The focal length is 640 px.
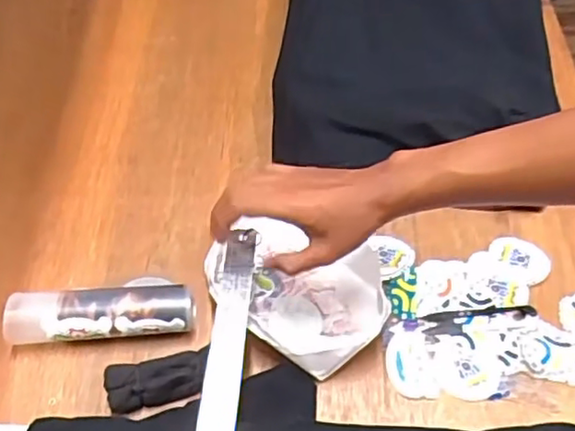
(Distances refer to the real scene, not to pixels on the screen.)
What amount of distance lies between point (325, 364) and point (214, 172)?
28.3cm

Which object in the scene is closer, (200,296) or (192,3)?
(200,296)

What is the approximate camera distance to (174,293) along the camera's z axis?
25.65 inches

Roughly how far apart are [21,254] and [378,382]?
0.42m

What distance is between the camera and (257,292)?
2.198 ft

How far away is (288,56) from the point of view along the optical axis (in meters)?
0.79

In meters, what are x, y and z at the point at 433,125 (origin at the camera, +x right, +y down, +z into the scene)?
(0.162, -0.100, 0.714)

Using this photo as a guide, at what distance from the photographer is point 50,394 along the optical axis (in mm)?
626

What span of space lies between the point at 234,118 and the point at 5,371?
418 mm

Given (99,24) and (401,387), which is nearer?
(401,387)

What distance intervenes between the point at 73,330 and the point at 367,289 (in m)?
0.31

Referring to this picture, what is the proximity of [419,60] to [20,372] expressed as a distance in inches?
23.29

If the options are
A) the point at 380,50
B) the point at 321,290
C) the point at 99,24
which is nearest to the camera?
the point at 321,290

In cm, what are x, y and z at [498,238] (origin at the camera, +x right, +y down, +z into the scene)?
(23.7, 2.6, 72.4)

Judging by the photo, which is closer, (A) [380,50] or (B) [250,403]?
(B) [250,403]

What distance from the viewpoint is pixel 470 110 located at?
28.45 inches

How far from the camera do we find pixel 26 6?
0.99m

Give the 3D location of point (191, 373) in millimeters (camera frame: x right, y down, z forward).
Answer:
(-92, 151, 607)

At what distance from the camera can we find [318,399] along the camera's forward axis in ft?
2.05

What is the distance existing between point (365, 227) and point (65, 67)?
0.58 m

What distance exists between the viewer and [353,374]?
2.095 feet

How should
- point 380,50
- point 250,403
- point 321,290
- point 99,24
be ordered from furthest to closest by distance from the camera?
1. point 99,24
2. point 380,50
3. point 321,290
4. point 250,403

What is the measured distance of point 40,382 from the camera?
0.63 m
